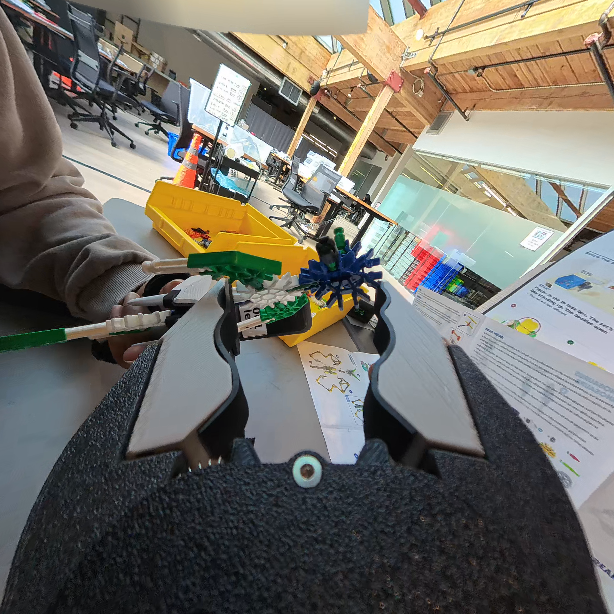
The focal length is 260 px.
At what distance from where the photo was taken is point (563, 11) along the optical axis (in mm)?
2507

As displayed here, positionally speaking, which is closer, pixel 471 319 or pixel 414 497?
pixel 414 497

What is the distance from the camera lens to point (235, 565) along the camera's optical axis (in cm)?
4.0

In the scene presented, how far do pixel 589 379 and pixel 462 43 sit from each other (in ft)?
16.842

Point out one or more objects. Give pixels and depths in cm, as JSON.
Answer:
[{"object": "orange cone", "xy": [191, 162], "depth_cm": 237.8}, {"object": "grey table", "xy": [50, 398], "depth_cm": 23.5}, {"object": "beige sleeve", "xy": [50, 216], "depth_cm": 29.0}, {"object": "open booklet", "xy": [531, 381], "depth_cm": 31.1}]

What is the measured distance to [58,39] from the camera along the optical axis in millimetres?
2892

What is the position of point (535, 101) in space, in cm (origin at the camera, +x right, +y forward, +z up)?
(324.3, 365.7, 291.7)

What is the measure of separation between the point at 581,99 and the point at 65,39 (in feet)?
20.251

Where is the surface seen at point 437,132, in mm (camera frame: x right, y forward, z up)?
(2513, 4968, 3364)

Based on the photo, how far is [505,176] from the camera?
412.4cm

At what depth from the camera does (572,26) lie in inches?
95.15

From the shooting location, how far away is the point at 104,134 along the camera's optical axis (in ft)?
11.119

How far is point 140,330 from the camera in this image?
5.96 inches

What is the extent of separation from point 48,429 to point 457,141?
6006mm

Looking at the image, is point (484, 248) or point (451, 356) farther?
point (484, 248)

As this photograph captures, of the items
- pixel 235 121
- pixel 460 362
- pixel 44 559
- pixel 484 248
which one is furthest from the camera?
pixel 484 248

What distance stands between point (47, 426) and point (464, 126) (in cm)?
614.9

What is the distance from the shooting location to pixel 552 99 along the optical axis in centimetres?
348.1
